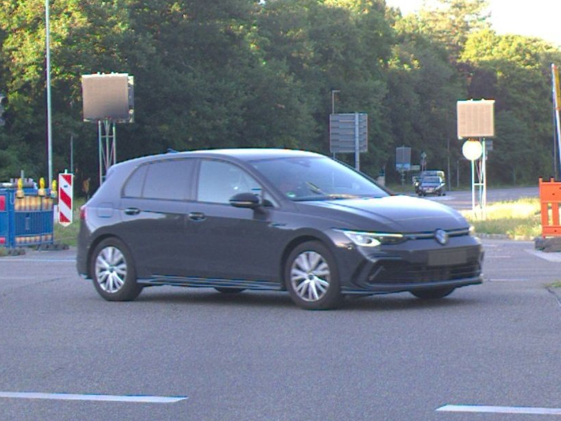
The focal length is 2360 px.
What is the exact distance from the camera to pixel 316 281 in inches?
829

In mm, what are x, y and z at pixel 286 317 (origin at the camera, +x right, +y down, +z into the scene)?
(47, 902, 19991)

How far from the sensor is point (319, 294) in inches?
827

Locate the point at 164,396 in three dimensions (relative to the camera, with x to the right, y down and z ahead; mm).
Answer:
(-704, 1121, 14376)

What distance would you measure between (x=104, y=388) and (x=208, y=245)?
7.02 meters

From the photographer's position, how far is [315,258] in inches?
827

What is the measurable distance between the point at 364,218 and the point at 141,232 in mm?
2345

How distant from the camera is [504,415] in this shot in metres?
13.0

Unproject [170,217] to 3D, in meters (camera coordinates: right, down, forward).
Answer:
(-1.05, 0.07, 22.42)

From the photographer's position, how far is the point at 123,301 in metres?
22.9

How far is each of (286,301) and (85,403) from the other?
23.6 feet

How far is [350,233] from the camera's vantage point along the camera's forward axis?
69.1ft

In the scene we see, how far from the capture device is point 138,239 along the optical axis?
22.5m

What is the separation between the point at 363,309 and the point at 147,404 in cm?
721

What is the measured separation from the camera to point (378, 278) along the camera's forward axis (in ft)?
68.7

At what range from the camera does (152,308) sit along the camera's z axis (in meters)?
21.8
